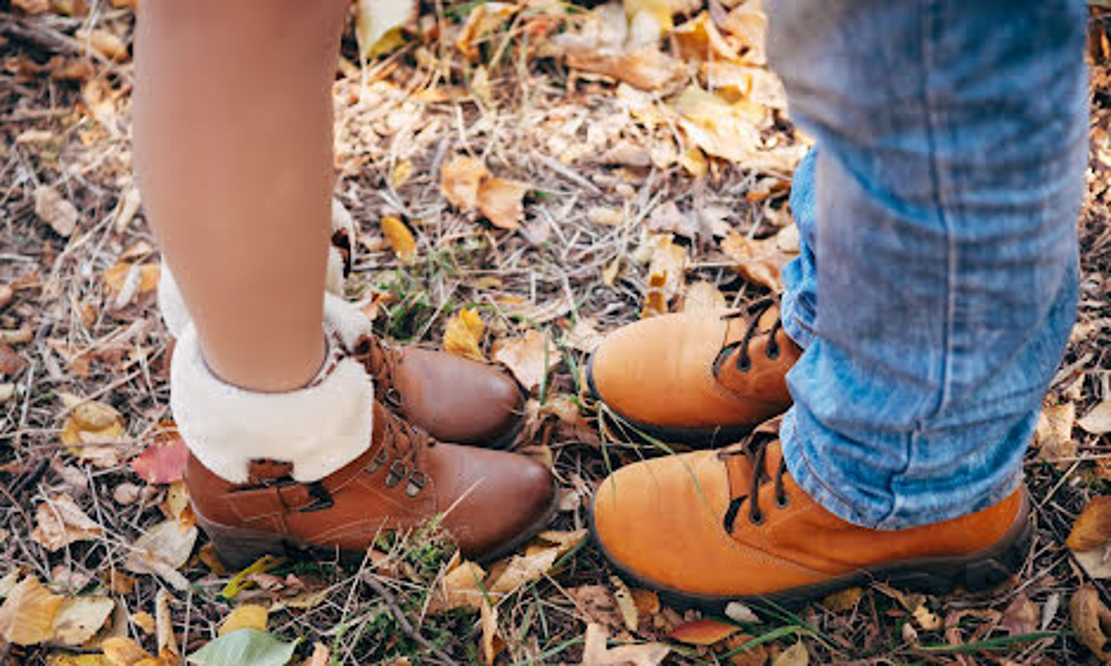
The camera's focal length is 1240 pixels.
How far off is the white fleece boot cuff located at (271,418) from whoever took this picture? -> about 74.3 cm
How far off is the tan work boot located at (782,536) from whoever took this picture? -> about 80.7 cm
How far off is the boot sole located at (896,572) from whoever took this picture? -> about 81.6 cm
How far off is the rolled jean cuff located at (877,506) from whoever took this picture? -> about 74.8 cm
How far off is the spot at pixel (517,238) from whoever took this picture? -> about 110.9 cm
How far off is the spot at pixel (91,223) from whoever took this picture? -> about 115.3 cm
